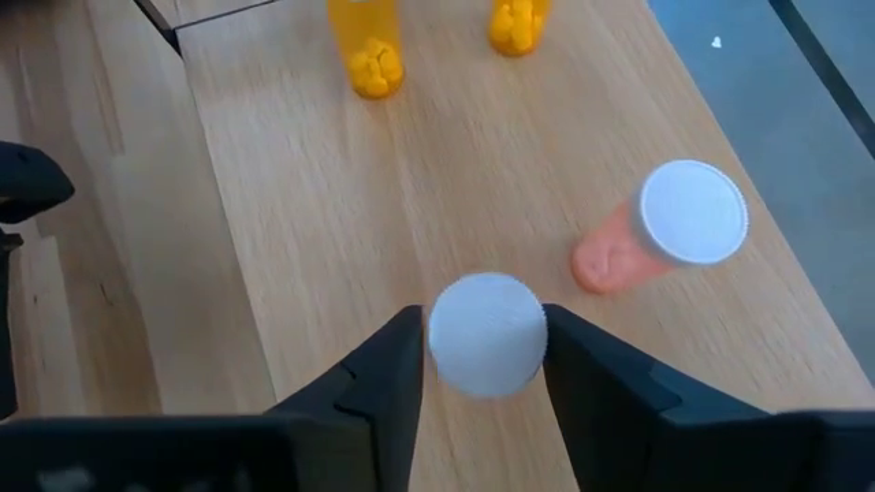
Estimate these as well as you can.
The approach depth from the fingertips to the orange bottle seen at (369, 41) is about 7.9cm.
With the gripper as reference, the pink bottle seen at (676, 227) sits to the right.
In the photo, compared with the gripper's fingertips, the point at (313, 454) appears lower.
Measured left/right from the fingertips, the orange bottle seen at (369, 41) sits 3.9cm to the left.
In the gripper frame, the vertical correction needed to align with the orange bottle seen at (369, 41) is 6.9cm up.
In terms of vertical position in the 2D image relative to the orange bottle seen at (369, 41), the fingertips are further down.
